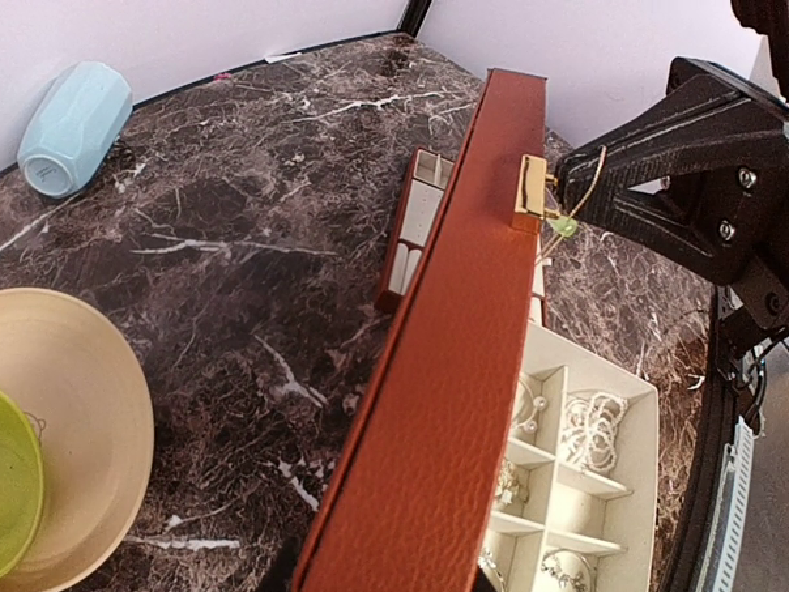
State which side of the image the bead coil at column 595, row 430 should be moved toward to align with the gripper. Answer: left
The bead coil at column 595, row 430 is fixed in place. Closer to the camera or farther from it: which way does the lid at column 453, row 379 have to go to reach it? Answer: farther
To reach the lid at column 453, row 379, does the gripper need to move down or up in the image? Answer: up
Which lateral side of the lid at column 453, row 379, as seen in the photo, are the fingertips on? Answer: left
